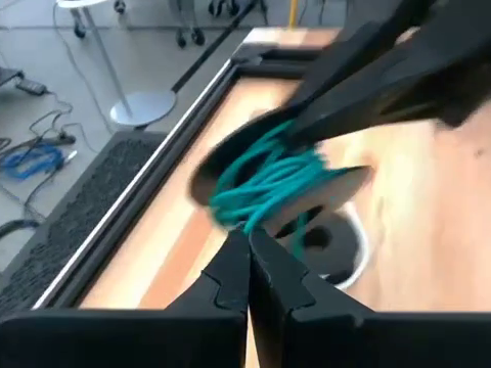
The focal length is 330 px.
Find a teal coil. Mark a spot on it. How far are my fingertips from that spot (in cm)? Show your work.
Where the fingertips would meet: at (249, 245), depth ≈ 11.0 cm
Teal coil: at (292, 172), depth ≈ 12.5 cm
Forward = object depth - fingertip depth = 12.5 - 11.0 = 1.5 cm
Right of the fingertips ≈ 1.8 cm
Down from the fingertips ≈ -2.5 cm
Distance = √(forward² + right² + down²) = √(1.5² + 1.8² + (-2.5)²) = 3.4 cm
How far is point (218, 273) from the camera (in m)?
0.07
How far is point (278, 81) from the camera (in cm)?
49.5
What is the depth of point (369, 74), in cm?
12.1
